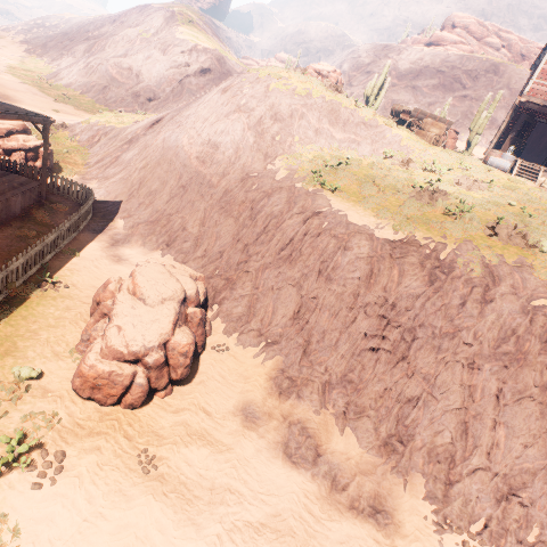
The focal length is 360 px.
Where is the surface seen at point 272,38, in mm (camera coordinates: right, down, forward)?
(-396, -51259, 78318)

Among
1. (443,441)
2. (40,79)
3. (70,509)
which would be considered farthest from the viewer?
(40,79)

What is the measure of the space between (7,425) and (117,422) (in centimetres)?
210

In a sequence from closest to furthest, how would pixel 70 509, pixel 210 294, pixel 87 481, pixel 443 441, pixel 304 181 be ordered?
pixel 70 509, pixel 87 481, pixel 443 441, pixel 210 294, pixel 304 181

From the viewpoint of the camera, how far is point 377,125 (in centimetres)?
1959

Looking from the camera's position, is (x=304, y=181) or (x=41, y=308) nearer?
(x=41, y=308)

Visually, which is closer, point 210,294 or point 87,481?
point 87,481

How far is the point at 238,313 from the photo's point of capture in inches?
480

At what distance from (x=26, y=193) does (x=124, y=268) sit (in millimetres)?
5402

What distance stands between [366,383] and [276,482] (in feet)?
12.5

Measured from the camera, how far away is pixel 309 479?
28.0ft

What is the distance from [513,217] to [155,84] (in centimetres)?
3878

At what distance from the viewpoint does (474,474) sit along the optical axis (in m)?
8.99

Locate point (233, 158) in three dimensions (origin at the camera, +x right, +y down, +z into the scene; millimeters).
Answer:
(-1851, -5100, 15985)

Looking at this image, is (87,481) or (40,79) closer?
(87,481)

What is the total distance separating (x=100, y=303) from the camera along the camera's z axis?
371 inches

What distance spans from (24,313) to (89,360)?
355 cm

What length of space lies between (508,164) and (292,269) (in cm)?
1491

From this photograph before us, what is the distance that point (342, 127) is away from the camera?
19.0 m

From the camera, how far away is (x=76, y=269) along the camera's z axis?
12.2 metres

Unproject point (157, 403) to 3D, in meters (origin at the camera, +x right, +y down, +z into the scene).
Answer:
(-2.85, 3.17, 8.77)

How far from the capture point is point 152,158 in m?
18.3

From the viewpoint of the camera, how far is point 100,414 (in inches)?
315
